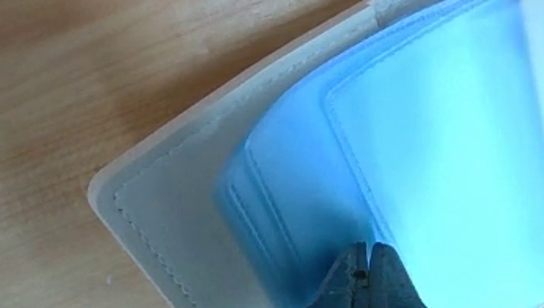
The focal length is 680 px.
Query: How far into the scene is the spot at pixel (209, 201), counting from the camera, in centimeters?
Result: About 13.2 centimeters
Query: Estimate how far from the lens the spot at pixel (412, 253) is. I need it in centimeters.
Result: About 15.0 centimeters
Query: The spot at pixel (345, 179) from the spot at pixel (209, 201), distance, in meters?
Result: About 0.027 meters
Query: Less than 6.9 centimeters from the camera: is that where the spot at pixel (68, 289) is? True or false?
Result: False
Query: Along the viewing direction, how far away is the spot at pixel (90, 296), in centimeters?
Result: About 13.7 centimeters
